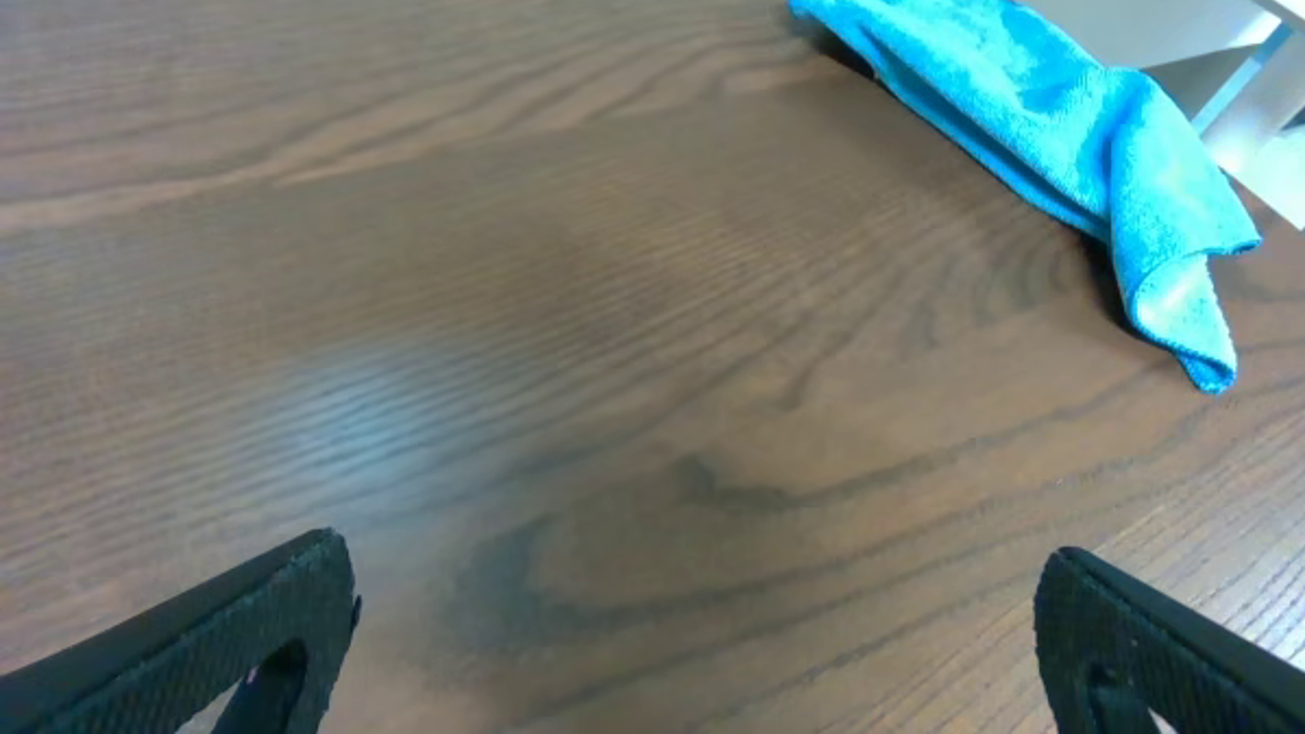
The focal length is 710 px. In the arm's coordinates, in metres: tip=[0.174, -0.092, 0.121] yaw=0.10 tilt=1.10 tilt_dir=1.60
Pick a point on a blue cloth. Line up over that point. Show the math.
Blue cloth: at (1072, 125)
Going straight down, the gripper lands: below the image
Gap right in the image: about 0.215 m
Gap up in the image: about 0.286 m
Image right, in the arm's axes = (cos(yaw), sin(yaw)) = (cos(0.10), sin(0.10)) = (0.995, 0.100)
Image up, in the arm's axes = (-sin(yaw), cos(yaw)) = (-0.100, 0.995)
Move = gap right * image right + gap up * image up = 0.215 * (0.995, 0.100) + 0.286 * (-0.100, 0.995) = (0.185, 0.306) m
Target = tip + move = (0.174, -0.092) + (0.185, 0.306) = (0.359, 0.214) m
Length of the move = sqrt(0.185^2 + 0.306^2) = 0.358 m
Lined up to begin with (within 0.02 m)? 0.358 >= 0.02, so no
